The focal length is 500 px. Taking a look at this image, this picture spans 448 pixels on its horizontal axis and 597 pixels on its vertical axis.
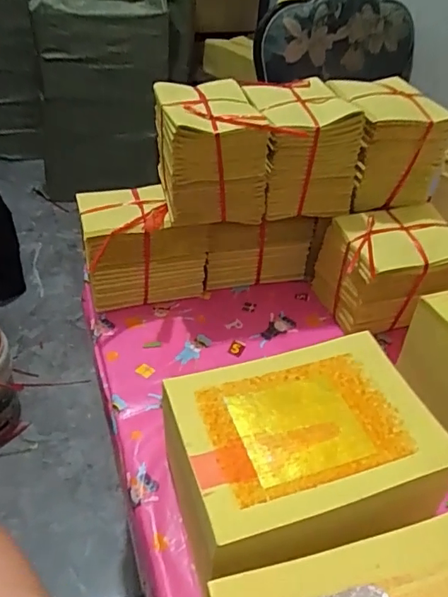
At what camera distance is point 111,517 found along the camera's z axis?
1218 mm

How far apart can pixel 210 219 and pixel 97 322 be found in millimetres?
213

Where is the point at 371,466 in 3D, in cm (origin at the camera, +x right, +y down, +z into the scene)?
(12.4, 14.1, 41.9)

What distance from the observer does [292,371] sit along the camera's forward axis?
19.34 inches

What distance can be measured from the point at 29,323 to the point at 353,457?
151.7 cm

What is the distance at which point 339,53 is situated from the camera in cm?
125.2

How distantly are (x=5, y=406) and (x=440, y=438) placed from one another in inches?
47.27

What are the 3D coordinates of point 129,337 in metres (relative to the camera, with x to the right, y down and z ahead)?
(-0.128, 0.053, 0.668)

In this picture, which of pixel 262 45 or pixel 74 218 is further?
pixel 74 218

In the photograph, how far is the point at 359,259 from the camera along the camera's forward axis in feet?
2.081

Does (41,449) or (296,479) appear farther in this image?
(41,449)

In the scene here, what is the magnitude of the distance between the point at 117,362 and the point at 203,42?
2.396 meters

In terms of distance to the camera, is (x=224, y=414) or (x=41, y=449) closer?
(x=224, y=414)

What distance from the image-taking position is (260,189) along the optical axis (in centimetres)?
63.7

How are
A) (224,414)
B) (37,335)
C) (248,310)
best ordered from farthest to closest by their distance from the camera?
(37,335), (248,310), (224,414)

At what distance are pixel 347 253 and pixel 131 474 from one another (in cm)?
38.2

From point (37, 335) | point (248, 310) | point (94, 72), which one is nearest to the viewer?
point (248, 310)

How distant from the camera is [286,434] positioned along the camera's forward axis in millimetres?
435

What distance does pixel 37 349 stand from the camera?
5.342 feet

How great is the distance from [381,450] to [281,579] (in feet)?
0.463

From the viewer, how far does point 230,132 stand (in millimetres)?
573

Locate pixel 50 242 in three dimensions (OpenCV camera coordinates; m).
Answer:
(-0.730, -0.237, 2.089)

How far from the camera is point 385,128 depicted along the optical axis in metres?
0.628
